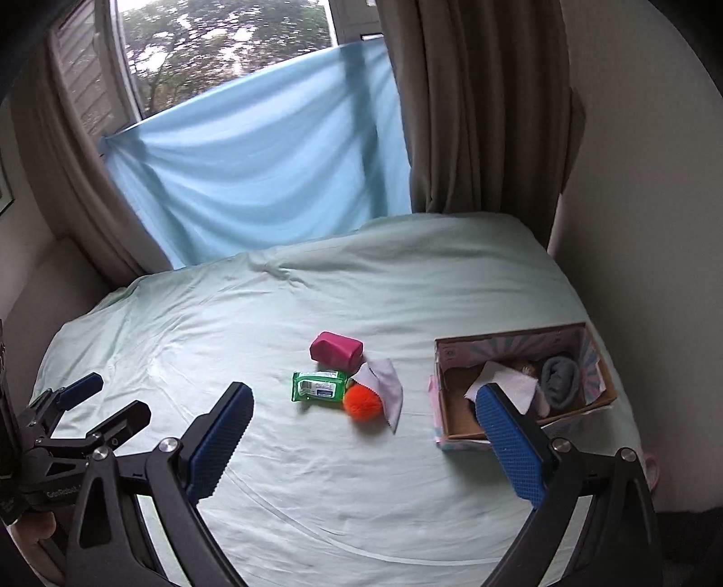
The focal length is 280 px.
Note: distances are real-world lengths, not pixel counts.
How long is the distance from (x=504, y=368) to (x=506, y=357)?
0.029 m

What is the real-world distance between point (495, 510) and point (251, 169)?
1153 millimetres

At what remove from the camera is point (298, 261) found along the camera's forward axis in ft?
2.435

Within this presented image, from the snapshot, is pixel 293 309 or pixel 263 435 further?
pixel 293 309

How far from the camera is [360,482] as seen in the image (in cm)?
39.1

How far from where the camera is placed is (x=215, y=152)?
77.9 centimetres

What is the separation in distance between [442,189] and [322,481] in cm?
78.5

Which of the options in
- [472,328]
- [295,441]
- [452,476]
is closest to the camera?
[452,476]

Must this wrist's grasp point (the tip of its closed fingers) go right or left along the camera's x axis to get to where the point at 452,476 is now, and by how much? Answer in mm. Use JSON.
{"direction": "right", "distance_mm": 142}

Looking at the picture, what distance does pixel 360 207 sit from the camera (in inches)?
39.83

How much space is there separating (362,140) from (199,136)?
590mm

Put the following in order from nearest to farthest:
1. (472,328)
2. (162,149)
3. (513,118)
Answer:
(472,328) < (513,118) < (162,149)

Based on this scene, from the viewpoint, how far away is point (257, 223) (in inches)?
40.12

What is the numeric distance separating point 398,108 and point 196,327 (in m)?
0.924

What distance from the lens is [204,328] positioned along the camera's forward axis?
678mm

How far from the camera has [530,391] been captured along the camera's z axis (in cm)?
38.2

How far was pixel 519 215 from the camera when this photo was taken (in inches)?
32.58

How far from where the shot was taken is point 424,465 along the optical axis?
0.389 metres

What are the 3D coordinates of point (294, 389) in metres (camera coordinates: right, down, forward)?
(-0.127, 0.151, 0.494)

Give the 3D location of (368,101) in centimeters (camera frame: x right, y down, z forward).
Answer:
(2.0, -66.7, 70.8)

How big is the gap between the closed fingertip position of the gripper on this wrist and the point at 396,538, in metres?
0.372

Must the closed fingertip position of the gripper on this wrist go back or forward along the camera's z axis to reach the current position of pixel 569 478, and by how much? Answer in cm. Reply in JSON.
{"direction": "back", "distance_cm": 7.9}

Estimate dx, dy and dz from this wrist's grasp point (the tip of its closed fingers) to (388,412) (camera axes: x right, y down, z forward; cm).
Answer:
(4.6, 14.4, 32.7)

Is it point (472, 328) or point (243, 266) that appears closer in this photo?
point (472, 328)

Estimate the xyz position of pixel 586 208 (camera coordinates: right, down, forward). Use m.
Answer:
(0.661, -0.297, 0.575)

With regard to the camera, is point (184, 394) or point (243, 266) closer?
point (184, 394)

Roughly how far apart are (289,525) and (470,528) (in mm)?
295
